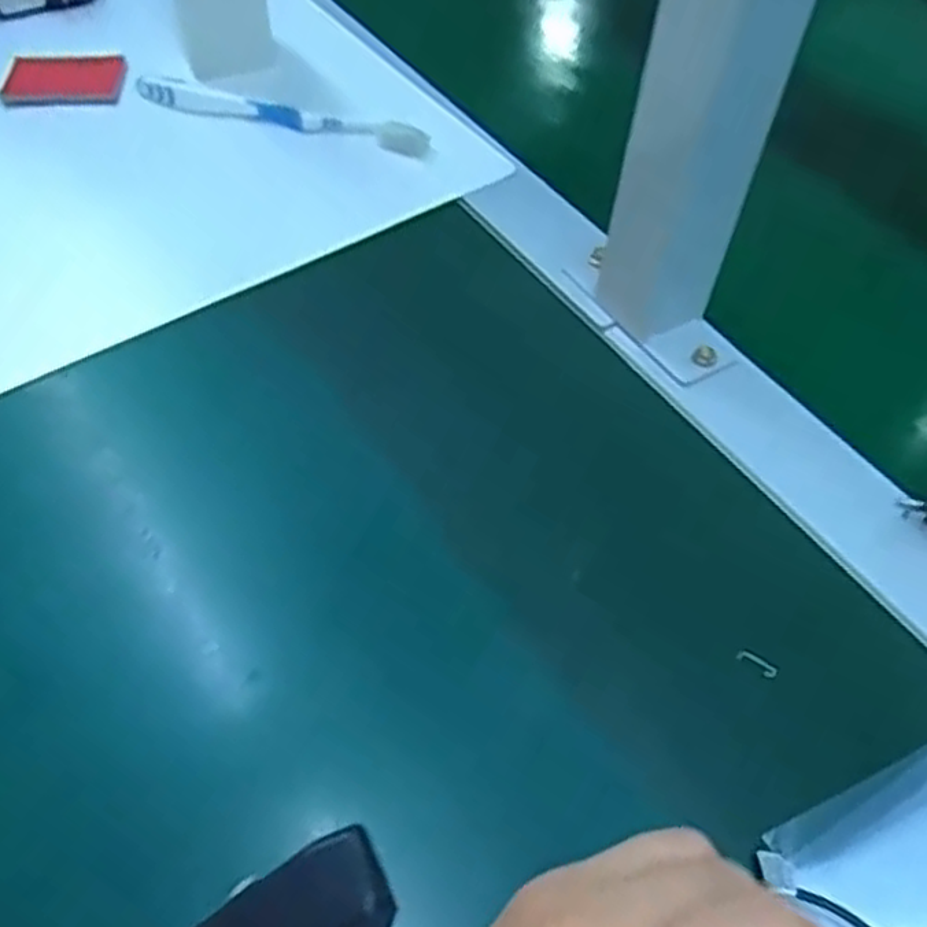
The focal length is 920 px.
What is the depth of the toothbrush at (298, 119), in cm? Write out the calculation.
Opposite edges: (137, 87), (430, 144)
True span across the view ≈ 18.2 cm
Span in the image = √((430 − 137)² + (144 − 87)²) = 298 px
Depth = focal length × true span ÷ span in the image = 920 × 18.2 ÷ 298 = 56.2 cm
